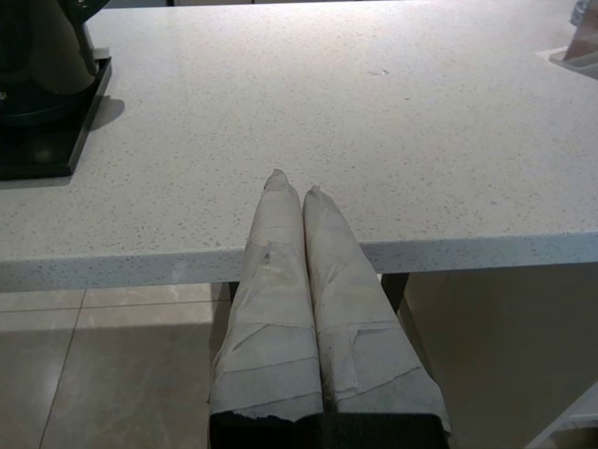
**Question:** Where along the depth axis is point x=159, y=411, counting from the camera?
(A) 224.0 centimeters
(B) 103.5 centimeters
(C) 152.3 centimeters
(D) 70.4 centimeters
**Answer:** B

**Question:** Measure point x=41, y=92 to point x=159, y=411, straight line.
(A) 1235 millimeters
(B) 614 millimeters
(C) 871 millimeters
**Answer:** C

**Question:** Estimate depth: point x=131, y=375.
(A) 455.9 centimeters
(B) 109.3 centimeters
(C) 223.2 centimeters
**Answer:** B

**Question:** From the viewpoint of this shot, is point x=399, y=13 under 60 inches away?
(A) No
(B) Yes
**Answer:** B

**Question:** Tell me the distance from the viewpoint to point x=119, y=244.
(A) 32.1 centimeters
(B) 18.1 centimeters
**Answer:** A

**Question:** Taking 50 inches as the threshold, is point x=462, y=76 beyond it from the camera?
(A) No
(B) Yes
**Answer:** A

